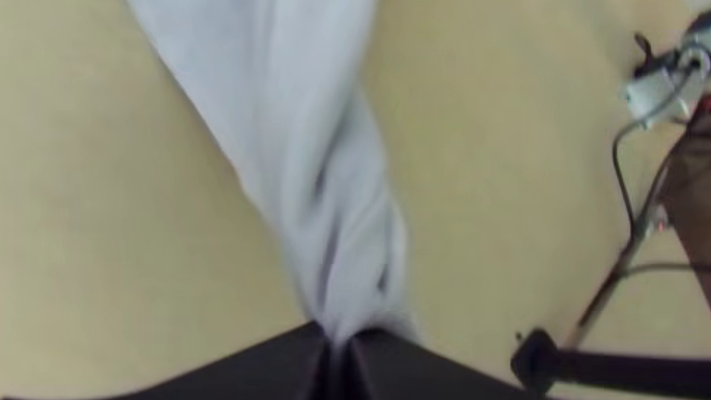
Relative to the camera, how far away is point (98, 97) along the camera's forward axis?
30.5 cm

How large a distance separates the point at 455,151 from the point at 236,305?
20.9 centimetres

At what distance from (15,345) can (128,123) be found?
6.53 inches

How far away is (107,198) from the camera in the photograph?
0.299 m

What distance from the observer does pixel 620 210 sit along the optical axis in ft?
1.554

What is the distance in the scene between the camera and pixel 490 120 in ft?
1.385

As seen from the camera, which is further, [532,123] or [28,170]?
[532,123]

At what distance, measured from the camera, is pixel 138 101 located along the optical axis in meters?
0.315

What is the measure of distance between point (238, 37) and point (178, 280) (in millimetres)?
176

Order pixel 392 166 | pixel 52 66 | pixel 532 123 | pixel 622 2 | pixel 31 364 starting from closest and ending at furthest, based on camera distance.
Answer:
1. pixel 31 364
2. pixel 52 66
3. pixel 392 166
4. pixel 532 123
5. pixel 622 2

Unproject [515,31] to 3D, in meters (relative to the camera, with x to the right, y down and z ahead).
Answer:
(0.156, -0.163, 0.454)

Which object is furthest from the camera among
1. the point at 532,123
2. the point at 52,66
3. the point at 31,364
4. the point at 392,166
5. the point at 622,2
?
the point at 622,2

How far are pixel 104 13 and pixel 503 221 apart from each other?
13.86 inches

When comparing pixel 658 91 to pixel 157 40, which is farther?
pixel 658 91

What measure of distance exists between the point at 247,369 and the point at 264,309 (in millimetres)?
265

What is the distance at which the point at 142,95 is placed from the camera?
1.040 feet

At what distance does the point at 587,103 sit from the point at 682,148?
0.637ft

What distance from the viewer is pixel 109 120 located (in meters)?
0.306

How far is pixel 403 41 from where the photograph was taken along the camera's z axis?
0.401 meters

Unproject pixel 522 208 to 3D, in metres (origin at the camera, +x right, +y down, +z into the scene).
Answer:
(0.144, 0.008, 0.420)

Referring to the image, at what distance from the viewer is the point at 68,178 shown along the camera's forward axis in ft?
0.952

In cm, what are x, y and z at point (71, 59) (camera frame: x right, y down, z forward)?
(-19.5, -9.8, 30.0)

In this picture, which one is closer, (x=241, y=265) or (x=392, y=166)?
(x=241, y=265)
